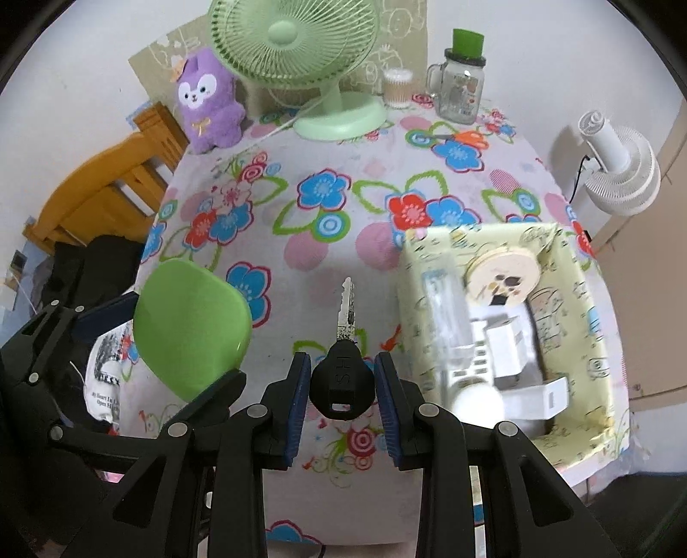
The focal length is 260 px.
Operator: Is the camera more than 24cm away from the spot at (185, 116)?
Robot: yes
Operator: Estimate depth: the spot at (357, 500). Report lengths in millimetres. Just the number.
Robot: 197
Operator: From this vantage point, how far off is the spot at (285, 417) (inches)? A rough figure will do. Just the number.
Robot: 3
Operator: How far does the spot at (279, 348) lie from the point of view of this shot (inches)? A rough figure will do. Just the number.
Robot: 11
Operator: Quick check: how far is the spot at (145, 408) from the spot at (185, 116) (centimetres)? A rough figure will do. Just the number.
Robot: 51
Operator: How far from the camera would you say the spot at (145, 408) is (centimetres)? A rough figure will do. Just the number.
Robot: 26
